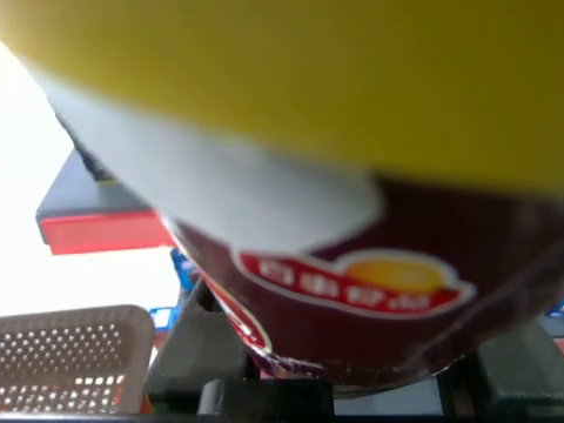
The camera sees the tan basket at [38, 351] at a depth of 37.6 cm.
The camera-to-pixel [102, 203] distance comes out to 39.7 cm.
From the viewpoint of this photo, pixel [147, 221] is 38.8 cm away.
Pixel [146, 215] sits 38.8 cm from the camera.
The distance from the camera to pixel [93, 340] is 36.8 cm.
